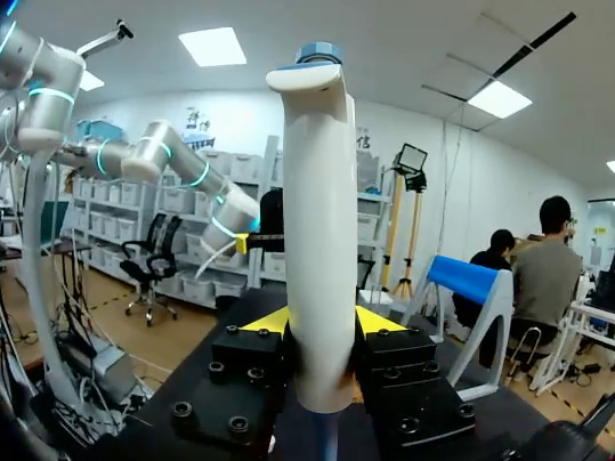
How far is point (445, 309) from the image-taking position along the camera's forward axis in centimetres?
256.4

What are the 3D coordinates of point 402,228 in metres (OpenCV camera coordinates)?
(1.070, -0.015, 2.586)

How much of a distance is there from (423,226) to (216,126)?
2.825m

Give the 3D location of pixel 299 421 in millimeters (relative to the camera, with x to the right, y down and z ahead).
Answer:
(-19, 303, 293)

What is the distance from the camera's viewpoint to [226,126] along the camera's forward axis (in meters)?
2.668

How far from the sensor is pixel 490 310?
0.980 ft

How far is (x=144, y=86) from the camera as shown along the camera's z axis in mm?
2386

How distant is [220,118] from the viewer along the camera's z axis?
8.748 ft

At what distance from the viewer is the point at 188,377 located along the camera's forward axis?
13.74 inches

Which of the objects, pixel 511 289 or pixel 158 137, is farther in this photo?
pixel 158 137

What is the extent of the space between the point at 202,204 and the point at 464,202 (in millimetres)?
3059

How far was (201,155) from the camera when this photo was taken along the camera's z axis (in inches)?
84.40

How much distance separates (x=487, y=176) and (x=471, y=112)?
37.85 inches

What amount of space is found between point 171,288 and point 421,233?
2857 millimetres

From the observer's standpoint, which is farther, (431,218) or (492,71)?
(431,218)

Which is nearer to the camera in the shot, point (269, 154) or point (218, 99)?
point (269, 154)

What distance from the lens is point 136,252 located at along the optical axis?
2185 millimetres
